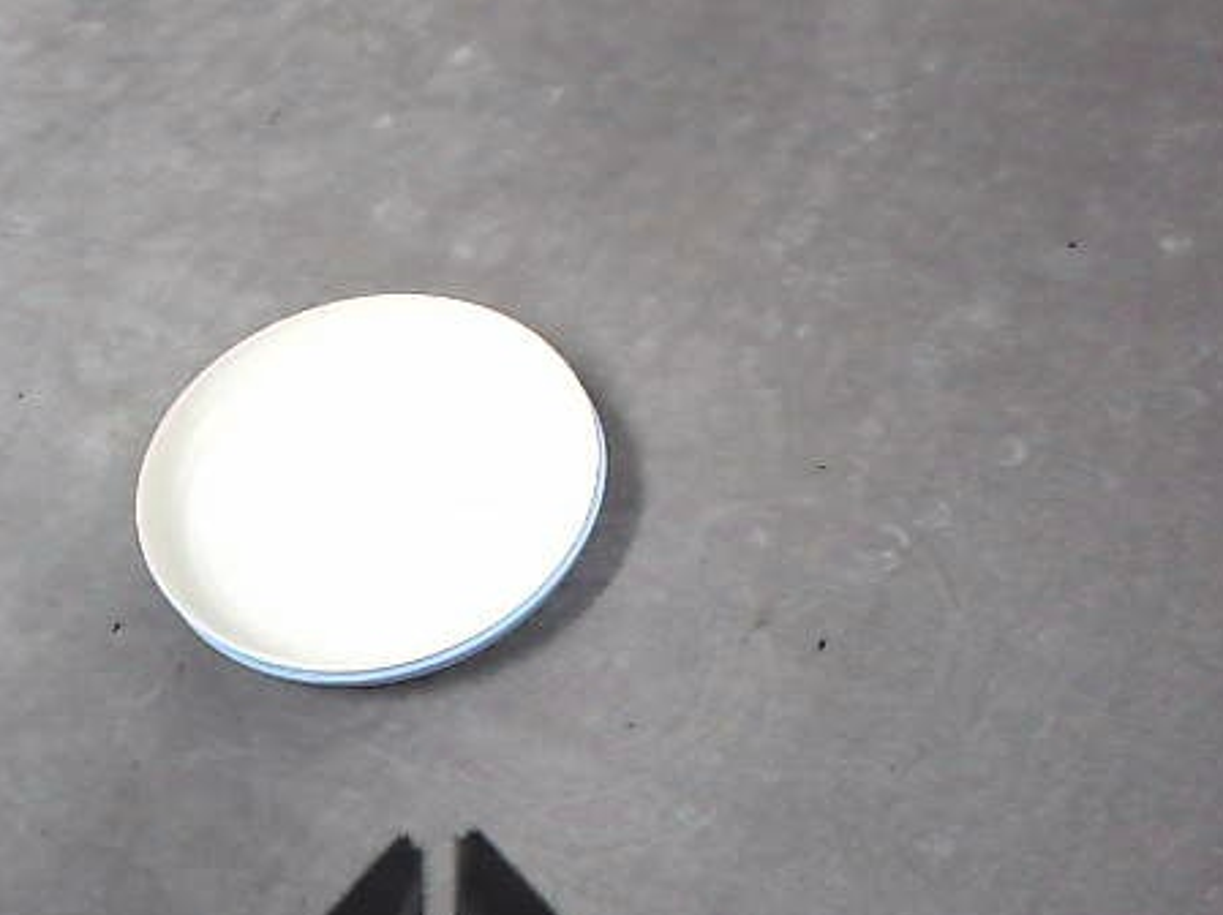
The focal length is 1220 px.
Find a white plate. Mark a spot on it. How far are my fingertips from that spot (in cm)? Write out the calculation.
Where the fingertips would meet: pixel (443, 876), depth ≈ 12.3 cm
White plate: pixel (371, 488), depth ≈ 54.4 cm
Ahead = object depth - fingertip depth = 54.4 - 12.3 = 42.1 cm
Right of the fingertips ≈ -2.8 cm
Down from the fingertips ≈ -7.1 cm
Distance = √(ahead² + right² + down²) = √(42.1² + (-2.8)² + (-7.1)²) = 42.8 cm
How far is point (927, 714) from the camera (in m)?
0.437
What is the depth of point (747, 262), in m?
0.591
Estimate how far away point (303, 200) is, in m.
0.699
